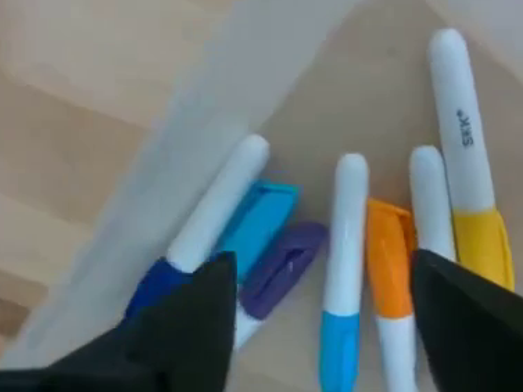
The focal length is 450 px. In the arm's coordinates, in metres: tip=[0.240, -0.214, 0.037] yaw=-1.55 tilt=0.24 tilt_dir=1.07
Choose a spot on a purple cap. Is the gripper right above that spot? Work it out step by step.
Purple cap: at (290, 254)
Where the gripper would land: (345, 235)
Error right in the picture ≈ -0.017 m
Error up in the picture ≈ -0.007 m
Picture right, in the arm's axes = (cos(yaw), sin(yaw)) = (cos(-1.55), sin(-1.55)) = (0.021, -1.000)
Picture up, in the arm's axes = (-sin(yaw), cos(yaw)) = (1.000, 0.021)
Move = error right · picture right + error up · picture up = -0.017 · (0.021, -1.000) + (-0.007) · (1.000, 0.021) = (-0.007, 0.017) m
New position = tip + move = (0.240, -0.214) + (-0.007, 0.017) = (0.233, -0.197) m
Distance to move = √((-0.007)² + 0.017²) = 0.018 m
Lined up (within 0.02 m)? 0.018 < 0.02, so yes
